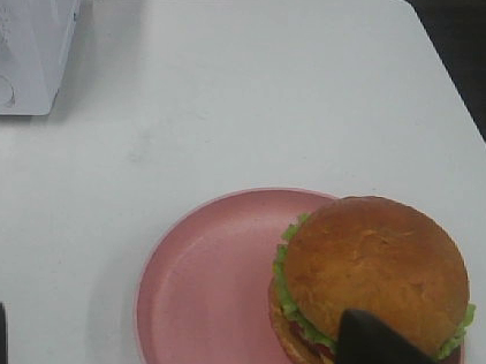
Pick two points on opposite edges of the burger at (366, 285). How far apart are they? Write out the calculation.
Real size ≈ 11.8 cm
Edge pixels: (271, 311), (464, 260)
Size in the image = √((464 − 271)² + (311 − 260)²) = 200 px
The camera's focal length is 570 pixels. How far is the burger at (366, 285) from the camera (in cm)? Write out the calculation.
Distance = focal length × real size ÷ size in the image = 570 × 11.8 ÷ 200 = 33.6 cm
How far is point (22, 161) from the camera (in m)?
0.507
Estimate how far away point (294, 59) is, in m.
0.604
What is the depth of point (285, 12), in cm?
66.6
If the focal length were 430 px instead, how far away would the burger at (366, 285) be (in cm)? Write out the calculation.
Distance = focal length × real size ÷ size in the image = 430 × 11.8 ÷ 200 = 25.4 cm
